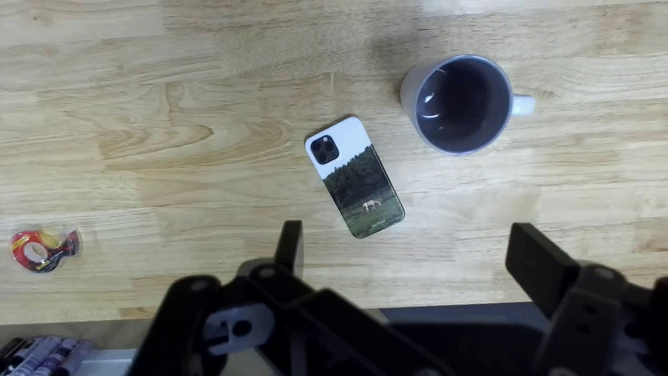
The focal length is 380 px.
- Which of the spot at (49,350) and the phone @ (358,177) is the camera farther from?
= spot at (49,350)
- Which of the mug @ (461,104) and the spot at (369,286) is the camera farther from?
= spot at (369,286)
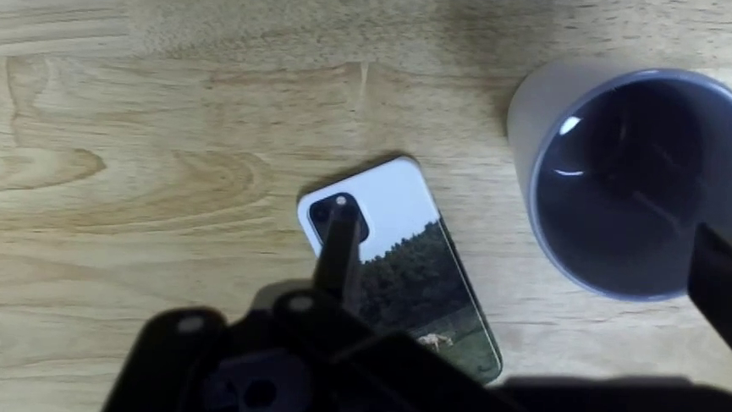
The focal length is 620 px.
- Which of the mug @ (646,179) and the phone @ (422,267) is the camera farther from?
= phone
